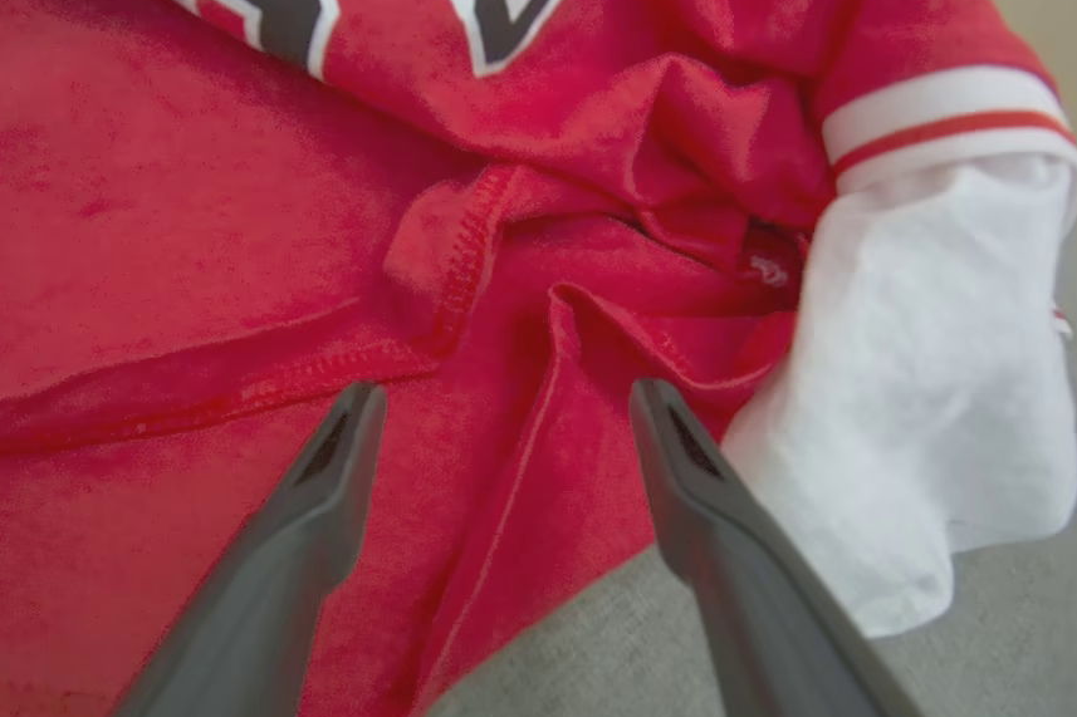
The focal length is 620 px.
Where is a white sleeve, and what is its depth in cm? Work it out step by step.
Location: (933, 373)
Edge pixels: (757, 393), (1073, 397)
Size in pixels = √((1073 − 757)² + (397 − 393)²) = 316 px
True size ≈ 5.6 cm
Distance from the camera = focal length × true size ÷ size in pixels = 620 × 5.6 ÷ 316 = 11.0 cm
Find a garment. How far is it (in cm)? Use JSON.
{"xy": [1, 221], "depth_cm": 10.5}
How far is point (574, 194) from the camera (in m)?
0.132
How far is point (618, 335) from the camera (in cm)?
13.5
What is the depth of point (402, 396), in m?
0.121
